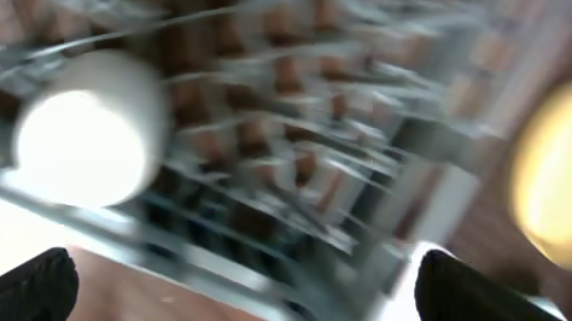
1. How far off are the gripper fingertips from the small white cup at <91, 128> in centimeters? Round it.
11 centimetres
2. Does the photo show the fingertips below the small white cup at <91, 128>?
yes
